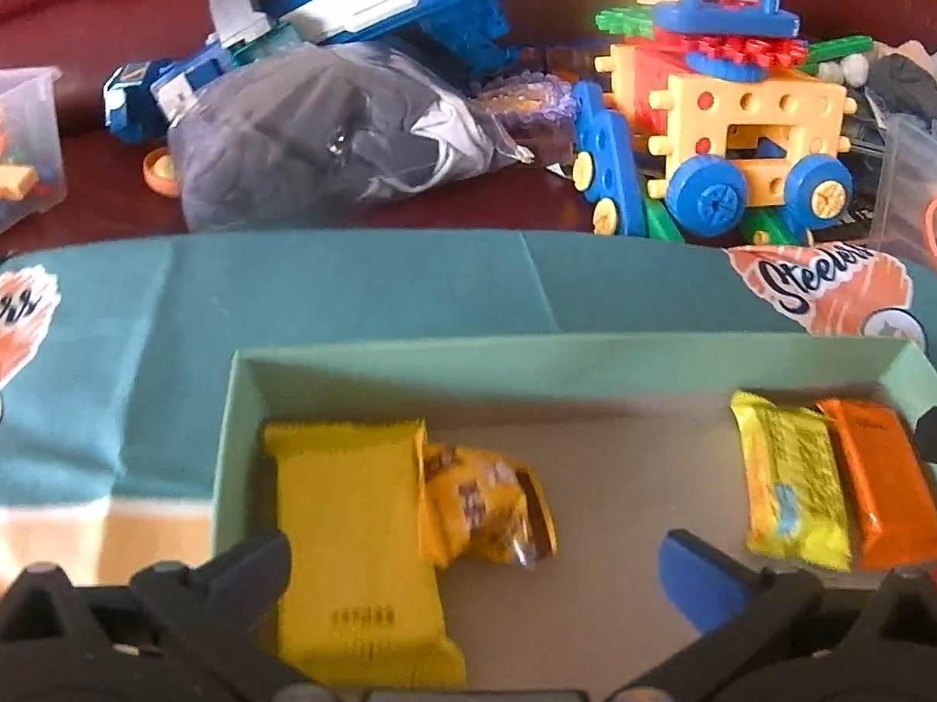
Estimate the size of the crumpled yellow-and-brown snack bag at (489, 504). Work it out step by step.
Actual size ≈ 4.3 cm
Endpoints: (489, 452), (489, 560)
Apparent size = 560 - 452 = 108 px
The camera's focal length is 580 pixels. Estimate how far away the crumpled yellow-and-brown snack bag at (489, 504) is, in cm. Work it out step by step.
Distance from the camera = focal length * actual size / apparent size = 580 * 4.3 / 108 = 23.1 cm
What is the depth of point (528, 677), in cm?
20.1
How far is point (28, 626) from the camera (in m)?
0.067
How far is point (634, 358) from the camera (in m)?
0.255
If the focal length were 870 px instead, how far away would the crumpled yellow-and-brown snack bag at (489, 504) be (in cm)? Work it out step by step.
Distance from the camera = focal length * actual size / apparent size = 870 * 4.3 / 108 = 34.6 cm
